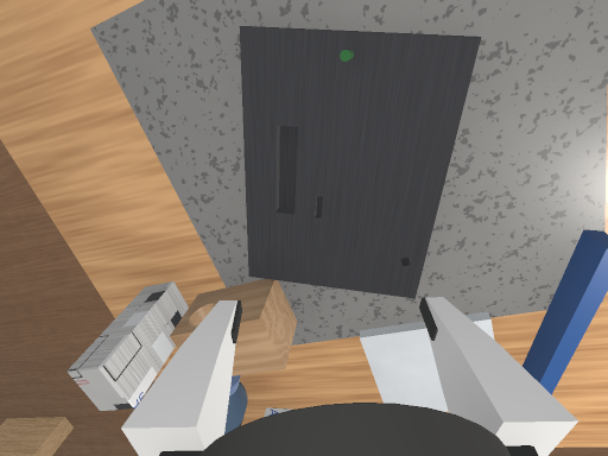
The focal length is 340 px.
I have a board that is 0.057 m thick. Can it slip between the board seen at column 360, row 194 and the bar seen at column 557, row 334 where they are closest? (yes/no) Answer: Yes
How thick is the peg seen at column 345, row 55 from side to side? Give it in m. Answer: 0.004
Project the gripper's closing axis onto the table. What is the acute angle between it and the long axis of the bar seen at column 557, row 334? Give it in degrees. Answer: 88
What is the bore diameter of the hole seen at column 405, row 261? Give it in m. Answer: 0.007
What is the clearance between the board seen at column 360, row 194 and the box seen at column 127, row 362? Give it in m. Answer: 0.072
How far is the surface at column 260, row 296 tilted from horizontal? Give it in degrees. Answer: 90
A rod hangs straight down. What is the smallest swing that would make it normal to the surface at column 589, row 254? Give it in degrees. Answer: 90
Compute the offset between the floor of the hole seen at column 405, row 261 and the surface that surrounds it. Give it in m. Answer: 0.008
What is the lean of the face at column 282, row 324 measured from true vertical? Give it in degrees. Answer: 0
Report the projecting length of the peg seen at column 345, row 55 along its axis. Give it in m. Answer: 0.051
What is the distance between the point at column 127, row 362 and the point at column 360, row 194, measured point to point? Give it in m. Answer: 0.187
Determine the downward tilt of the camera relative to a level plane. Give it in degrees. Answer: 61
